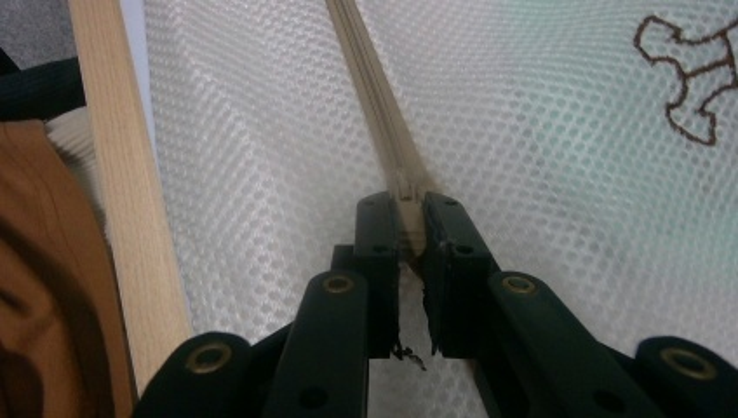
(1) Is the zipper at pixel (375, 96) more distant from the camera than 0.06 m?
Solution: Yes
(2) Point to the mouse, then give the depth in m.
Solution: Not visible
